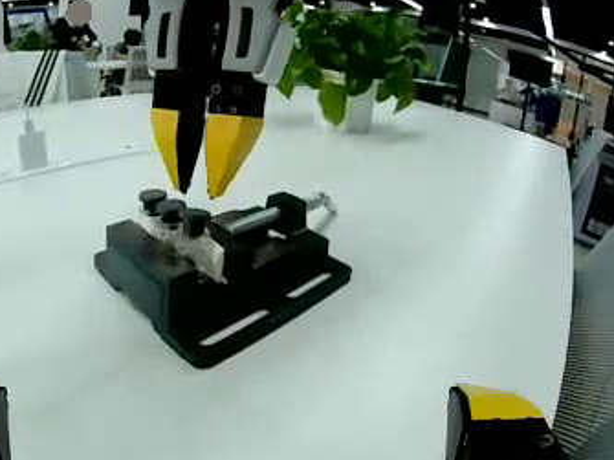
Point (334, 118) — depth, in cm? Answer in JSON.

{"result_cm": 77.7}

I'd like the distance from the camera to point (314, 457). (Unit: cm) Answer in JSON.

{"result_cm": 15.7}

the camera and point (272, 435) more than 25 cm apart? Answer in JSON.

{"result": false}

